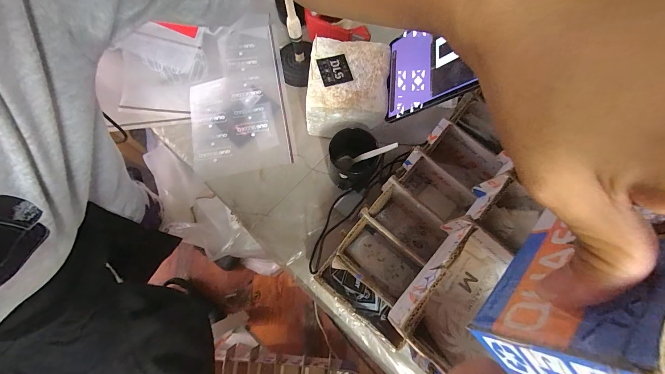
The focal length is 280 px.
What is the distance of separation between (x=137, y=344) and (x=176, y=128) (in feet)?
1.288

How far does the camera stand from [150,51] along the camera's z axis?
1.892ft

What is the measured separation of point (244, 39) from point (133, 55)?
8.74 inches

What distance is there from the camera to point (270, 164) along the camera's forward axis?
552mm

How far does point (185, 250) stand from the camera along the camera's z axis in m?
1.242

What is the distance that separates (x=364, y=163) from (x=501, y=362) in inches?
14.53

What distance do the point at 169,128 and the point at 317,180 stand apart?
0.312 metres

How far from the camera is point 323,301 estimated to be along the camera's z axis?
0.483 metres

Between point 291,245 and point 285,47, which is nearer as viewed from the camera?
point 291,245

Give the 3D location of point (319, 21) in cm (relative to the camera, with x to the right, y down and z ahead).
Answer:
(-2.7, -34.2, 58.6)

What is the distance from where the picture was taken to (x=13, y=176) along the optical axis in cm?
22.2

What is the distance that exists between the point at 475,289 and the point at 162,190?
0.763 m

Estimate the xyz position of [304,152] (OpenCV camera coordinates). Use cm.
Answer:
(-5.5, -6.8, 56.3)

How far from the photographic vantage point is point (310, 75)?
0.479m

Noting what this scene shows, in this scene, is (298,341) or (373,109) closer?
(373,109)

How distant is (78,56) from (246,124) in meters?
0.360

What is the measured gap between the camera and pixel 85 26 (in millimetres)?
200

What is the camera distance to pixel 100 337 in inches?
13.14

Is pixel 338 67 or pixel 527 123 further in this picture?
pixel 338 67

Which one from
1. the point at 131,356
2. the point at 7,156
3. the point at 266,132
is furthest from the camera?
the point at 266,132

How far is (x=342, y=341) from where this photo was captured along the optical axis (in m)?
1.119

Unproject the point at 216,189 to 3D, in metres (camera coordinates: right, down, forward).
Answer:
(-0.219, 0.005, 0.536)

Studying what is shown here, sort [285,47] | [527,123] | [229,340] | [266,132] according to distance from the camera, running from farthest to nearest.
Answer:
[229,340] → [285,47] → [266,132] → [527,123]
